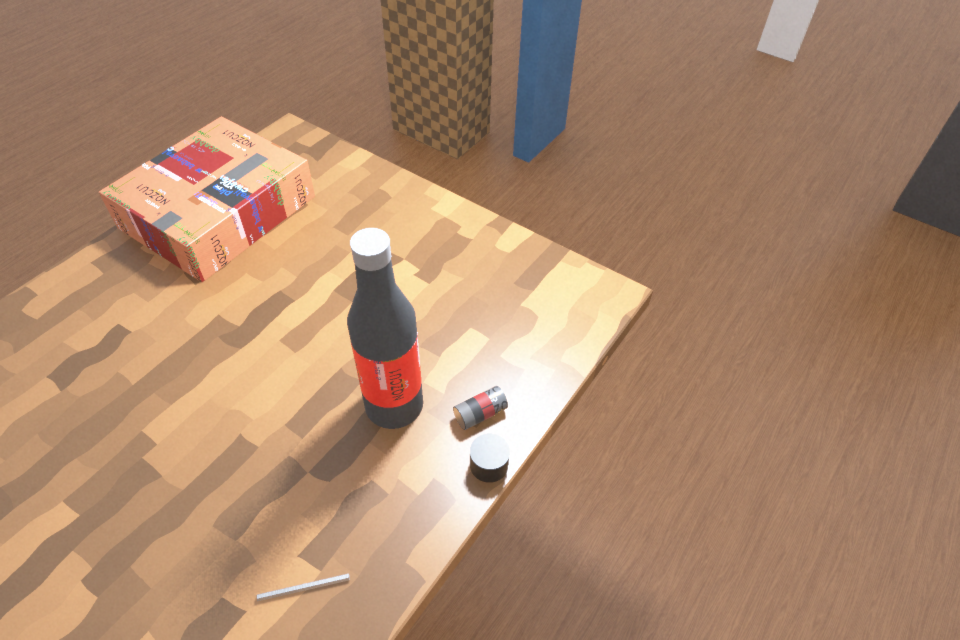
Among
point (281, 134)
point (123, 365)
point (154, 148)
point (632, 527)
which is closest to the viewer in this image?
point (123, 365)

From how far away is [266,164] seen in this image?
858 mm

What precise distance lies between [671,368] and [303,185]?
124.0 centimetres

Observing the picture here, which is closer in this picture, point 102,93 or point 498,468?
point 498,468

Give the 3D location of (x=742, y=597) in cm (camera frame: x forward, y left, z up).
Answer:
(146.2, -55.5, -58.6)

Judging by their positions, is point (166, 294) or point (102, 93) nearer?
point (166, 294)

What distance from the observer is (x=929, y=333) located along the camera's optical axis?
1.925 metres

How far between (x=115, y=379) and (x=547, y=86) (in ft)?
5.896

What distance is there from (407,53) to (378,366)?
5.970ft

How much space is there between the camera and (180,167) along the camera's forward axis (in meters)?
0.852

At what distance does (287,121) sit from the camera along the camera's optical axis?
1.016 m

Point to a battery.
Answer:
(480,407)

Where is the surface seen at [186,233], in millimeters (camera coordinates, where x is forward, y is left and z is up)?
(779, 330, 97)

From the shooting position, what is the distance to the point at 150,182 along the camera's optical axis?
833 mm

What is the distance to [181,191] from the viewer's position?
82.4 cm

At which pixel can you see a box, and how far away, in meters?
[209, 196], 0.819 meters

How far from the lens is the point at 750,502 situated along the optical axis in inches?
62.94

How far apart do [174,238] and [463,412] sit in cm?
38.5

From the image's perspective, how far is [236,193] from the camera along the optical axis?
32.40 inches
